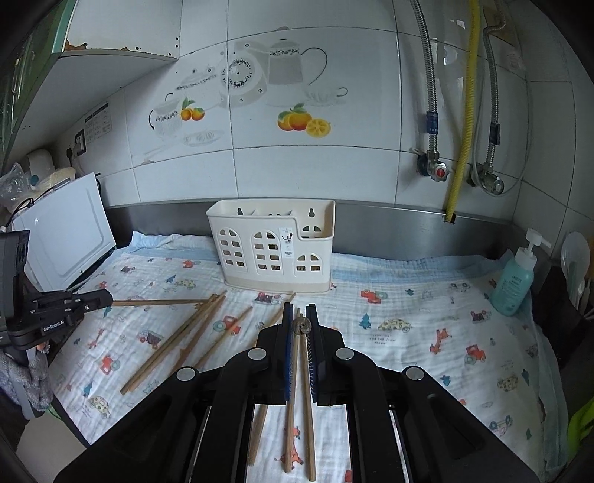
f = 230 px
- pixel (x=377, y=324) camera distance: 31 centimeters.
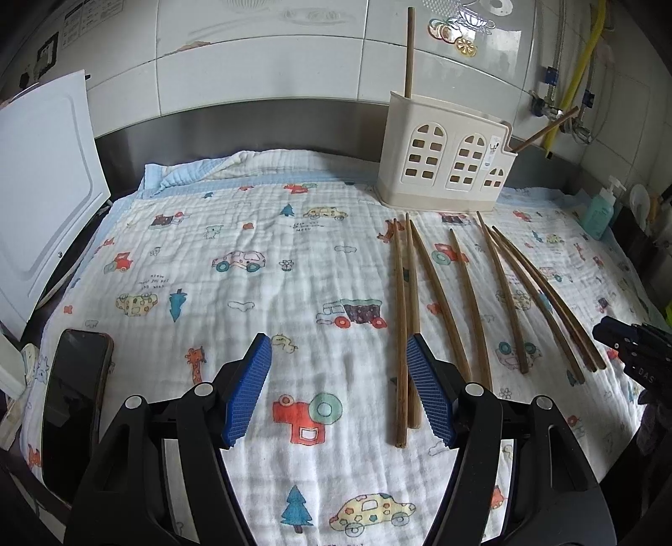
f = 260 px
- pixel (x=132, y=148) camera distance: 30 centimeters.
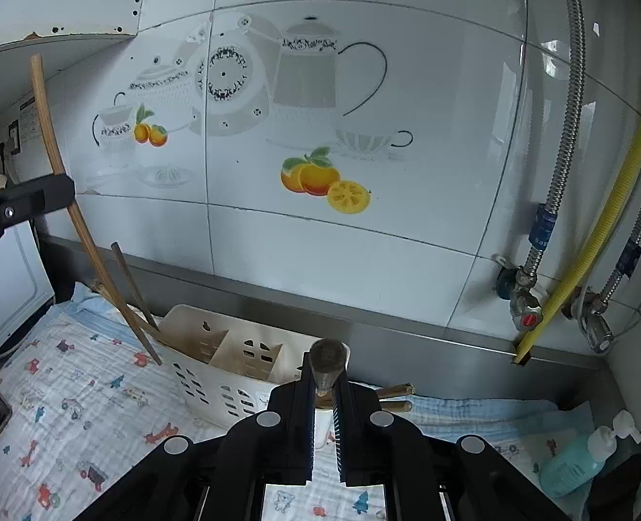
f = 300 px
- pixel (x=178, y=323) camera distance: 30 centimeters.
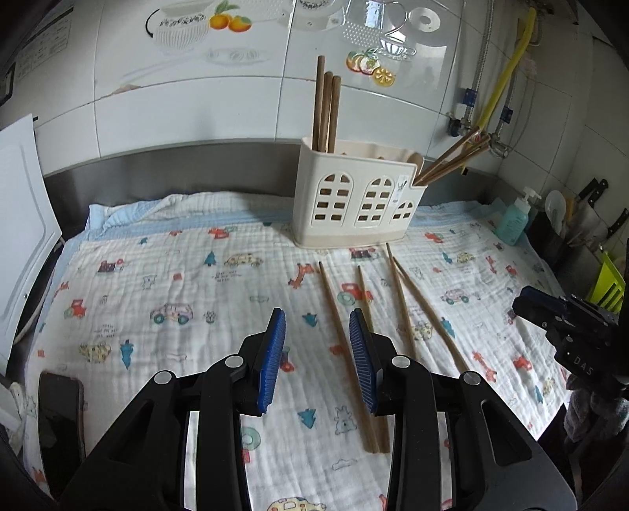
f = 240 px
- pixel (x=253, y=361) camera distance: 8 centimeters.
